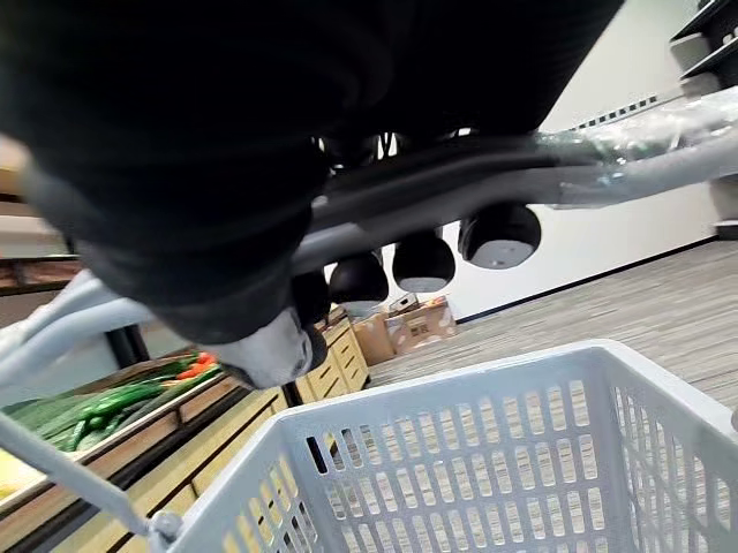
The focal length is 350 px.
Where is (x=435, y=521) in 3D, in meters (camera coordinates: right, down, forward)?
(0.059, 0.186, 0.281)

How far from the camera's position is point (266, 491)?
0.258m

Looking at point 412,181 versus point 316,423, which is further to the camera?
point 316,423

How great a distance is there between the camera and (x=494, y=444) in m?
0.269

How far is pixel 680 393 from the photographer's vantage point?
0.562ft

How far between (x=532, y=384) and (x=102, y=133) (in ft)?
0.937

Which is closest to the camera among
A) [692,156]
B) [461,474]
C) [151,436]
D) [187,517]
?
[692,156]

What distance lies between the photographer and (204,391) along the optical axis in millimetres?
964

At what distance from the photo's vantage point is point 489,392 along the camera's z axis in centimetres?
26.9

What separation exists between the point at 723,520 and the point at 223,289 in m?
0.227

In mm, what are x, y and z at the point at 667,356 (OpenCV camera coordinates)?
(1475, 325, 1688)

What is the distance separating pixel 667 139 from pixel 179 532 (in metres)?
0.261

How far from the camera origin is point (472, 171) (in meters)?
0.075

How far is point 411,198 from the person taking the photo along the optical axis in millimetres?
78

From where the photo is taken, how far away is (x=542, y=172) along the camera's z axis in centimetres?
7.3

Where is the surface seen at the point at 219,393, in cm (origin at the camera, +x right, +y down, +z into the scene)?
(-40.9, 30.2, 101.4)

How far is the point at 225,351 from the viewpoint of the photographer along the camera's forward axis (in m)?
0.077

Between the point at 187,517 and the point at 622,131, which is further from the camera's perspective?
the point at 187,517

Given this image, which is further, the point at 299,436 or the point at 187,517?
the point at 299,436

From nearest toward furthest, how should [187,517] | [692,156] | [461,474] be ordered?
[692,156] < [187,517] < [461,474]

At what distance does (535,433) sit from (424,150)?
257mm

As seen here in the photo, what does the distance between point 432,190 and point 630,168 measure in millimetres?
38
